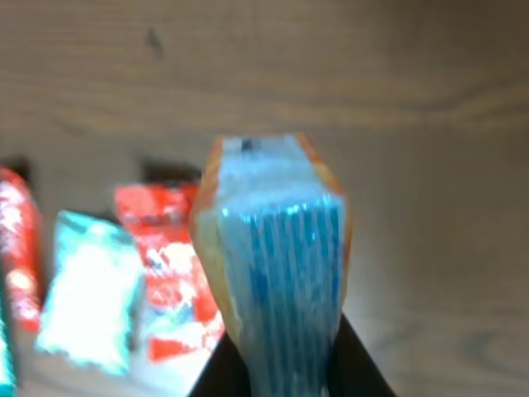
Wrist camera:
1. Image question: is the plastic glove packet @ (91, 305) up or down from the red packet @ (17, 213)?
down
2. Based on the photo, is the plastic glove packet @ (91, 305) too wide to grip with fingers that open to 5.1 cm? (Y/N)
Y
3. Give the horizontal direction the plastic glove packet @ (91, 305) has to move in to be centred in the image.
right
